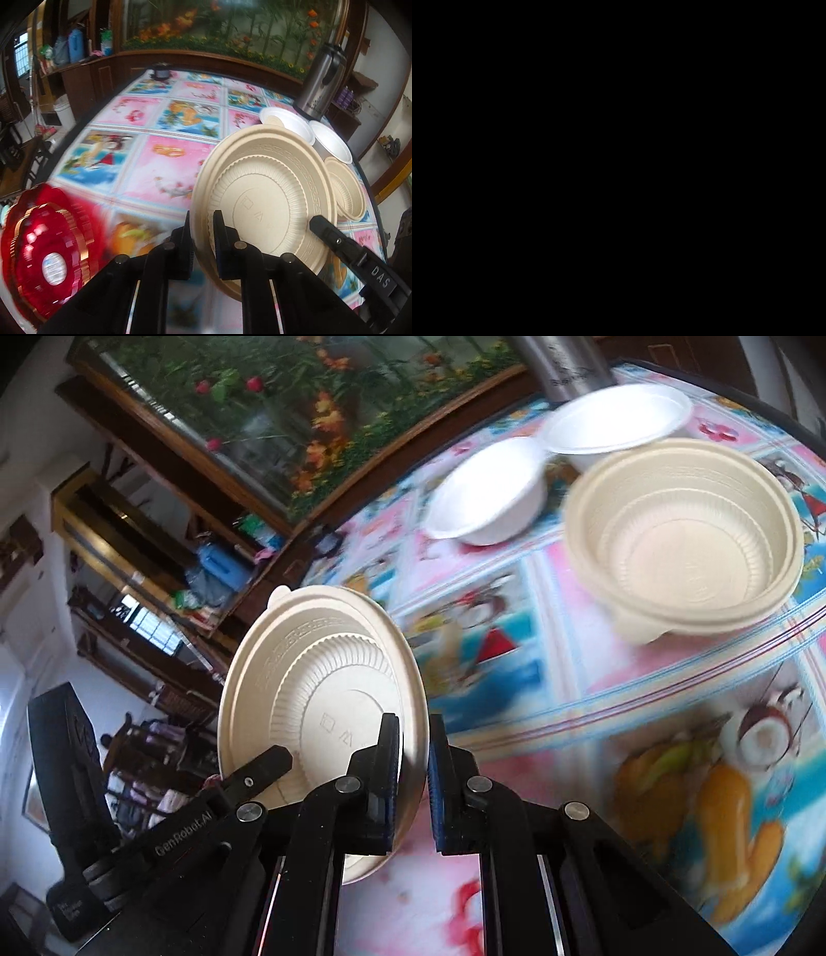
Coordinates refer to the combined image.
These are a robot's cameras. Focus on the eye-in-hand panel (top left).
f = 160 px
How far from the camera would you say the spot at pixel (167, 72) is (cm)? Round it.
43
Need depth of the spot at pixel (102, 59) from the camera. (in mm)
842
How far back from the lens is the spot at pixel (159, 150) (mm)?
252
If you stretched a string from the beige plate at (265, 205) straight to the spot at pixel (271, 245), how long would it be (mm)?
42
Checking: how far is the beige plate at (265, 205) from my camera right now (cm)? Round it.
15
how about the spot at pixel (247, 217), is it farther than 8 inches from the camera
no
